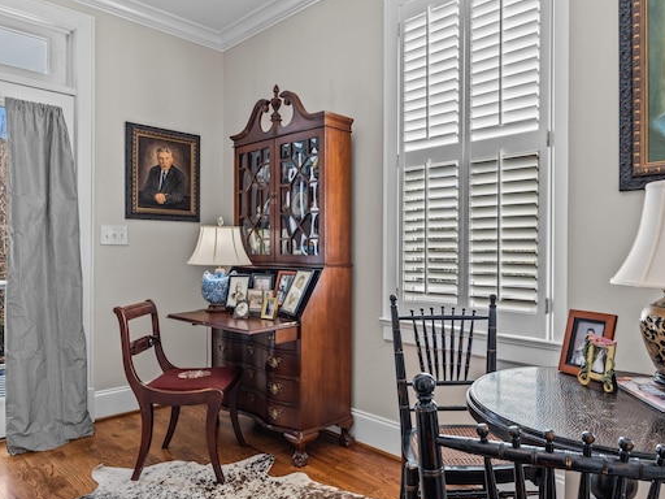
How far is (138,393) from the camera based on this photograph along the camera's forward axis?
94.8 inches

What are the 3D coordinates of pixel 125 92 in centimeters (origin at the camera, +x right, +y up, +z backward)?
(-144, 109, -344)

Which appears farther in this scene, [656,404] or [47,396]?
[47,396]

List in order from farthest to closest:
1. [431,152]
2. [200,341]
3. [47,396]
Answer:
[200,341] > [47,396] > [431,152]

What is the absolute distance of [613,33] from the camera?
6.16 ft

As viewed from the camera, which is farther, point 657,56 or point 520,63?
point 520,63

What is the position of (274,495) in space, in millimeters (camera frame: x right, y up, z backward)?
(-262, -1123, -2219)

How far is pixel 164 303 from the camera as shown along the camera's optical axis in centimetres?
362

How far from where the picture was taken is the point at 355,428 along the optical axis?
2.84 m

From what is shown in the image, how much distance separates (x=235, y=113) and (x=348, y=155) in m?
1.43

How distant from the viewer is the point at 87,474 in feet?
8.16

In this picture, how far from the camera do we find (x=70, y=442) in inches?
116

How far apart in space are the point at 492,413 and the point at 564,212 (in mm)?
1131

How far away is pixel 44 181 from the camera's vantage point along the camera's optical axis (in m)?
3.01

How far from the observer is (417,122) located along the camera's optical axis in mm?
2565

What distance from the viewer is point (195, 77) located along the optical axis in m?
3.82

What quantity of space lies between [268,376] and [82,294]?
1.38 m

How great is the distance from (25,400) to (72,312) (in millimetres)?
550

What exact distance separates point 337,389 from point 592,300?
1.45 metres

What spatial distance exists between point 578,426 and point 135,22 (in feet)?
12.1

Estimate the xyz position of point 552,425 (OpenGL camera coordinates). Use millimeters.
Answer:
(511, -408, -1108)

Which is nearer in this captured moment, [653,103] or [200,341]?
[653,103]

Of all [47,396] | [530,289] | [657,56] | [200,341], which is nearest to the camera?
[657,56]
